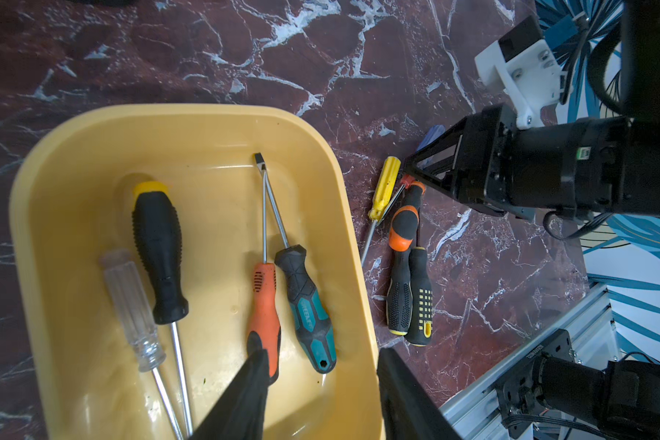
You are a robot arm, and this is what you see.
offset from gripper axis to the yellow-handled screwdriver at 392,164 ... right 3.0 inches, up 0.7 inches
forward reach from fingertips to the yellow-handled screwdriver at 392,164 ... 7.7 inches
